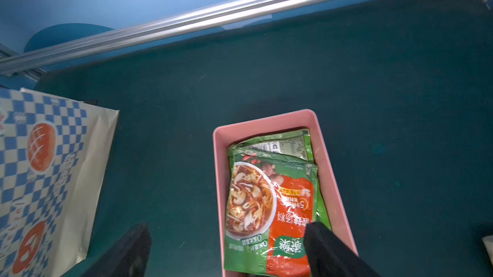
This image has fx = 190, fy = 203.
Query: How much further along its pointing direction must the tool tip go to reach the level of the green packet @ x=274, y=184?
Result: 16.3 cm.
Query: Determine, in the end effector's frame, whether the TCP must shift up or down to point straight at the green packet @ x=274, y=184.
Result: Down.
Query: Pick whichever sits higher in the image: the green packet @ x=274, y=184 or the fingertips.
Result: The green packet @ x=274, y=184.
